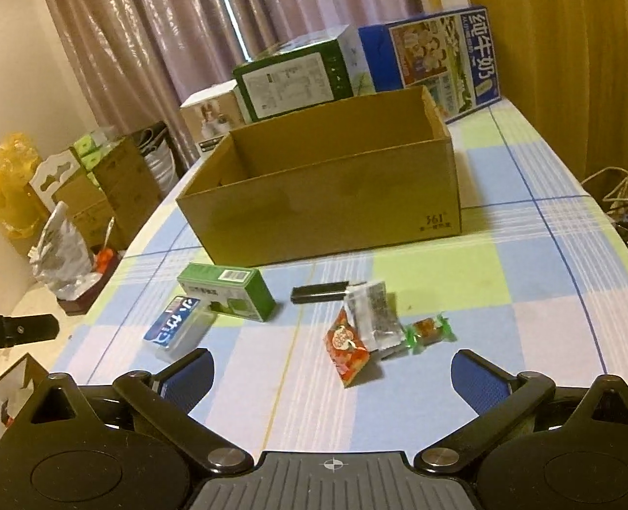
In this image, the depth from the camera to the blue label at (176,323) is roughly 0.399m.
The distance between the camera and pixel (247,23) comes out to 1.366m.
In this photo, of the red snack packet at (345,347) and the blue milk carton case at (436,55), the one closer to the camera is the red snack packet.
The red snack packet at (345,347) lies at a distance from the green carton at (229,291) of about 0.149m.
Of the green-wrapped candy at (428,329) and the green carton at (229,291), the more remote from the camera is the green carton.
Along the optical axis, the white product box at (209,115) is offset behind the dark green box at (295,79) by 0.102m.
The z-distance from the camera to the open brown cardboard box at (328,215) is 0.422m.
